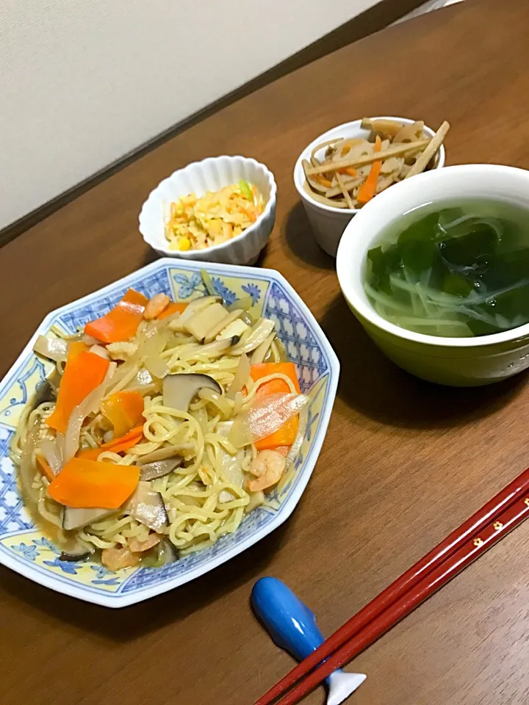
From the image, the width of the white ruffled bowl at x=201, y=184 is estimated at 3.7 inches.
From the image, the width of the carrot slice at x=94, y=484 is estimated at 1.0 inches.
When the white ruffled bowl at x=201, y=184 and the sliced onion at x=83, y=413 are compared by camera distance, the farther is the white ruffled bowl.
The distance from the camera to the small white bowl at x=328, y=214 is 20.0 inches.
